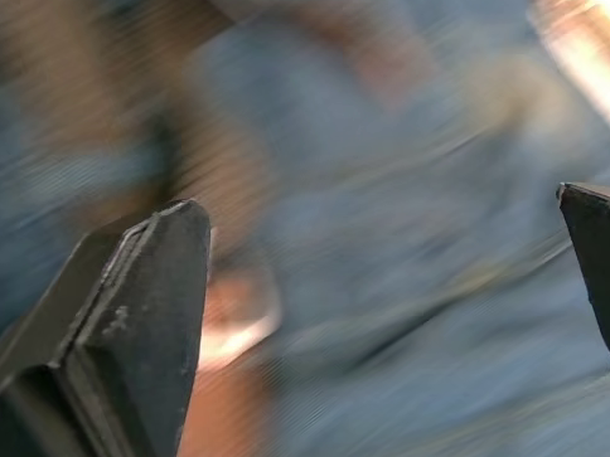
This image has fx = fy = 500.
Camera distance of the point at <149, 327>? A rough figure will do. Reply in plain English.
The point at <149, 327> sits about 7 centimeters away.
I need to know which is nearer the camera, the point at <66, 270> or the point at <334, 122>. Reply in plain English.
That's the point at <66, 270>.
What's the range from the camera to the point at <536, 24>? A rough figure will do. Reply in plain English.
It's about 46 centimeters away.
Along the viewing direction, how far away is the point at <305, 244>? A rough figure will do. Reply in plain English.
21 centimeters or so.
